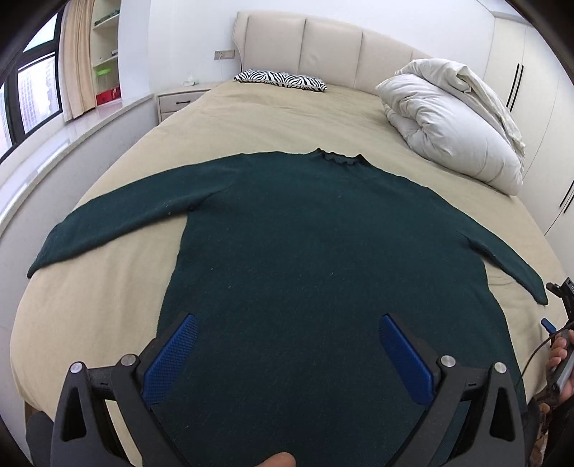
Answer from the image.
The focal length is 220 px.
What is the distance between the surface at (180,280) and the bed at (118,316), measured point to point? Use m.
about 0.086 metres

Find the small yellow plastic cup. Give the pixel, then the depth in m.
not visible

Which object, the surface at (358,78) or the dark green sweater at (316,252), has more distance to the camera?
the surface at (358,78)

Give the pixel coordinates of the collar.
(339,158)

